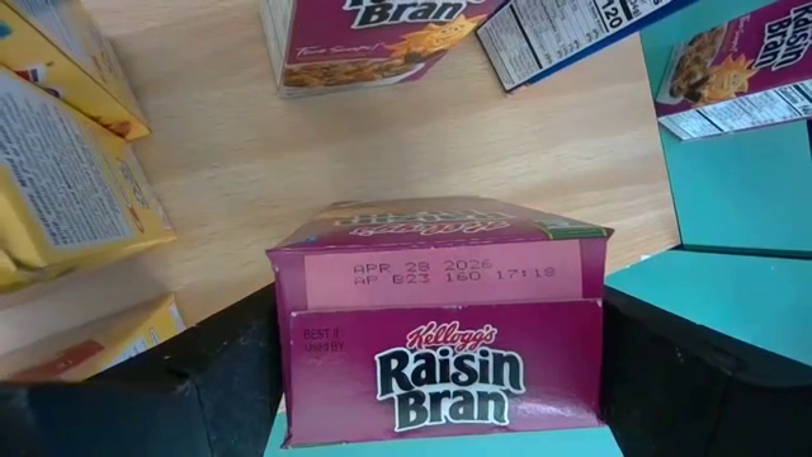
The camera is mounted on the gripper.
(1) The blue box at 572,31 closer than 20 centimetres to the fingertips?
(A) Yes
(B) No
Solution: A
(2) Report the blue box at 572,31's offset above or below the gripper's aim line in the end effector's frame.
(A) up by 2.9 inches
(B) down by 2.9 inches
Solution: A
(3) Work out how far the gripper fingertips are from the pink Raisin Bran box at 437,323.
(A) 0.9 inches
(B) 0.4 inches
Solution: A
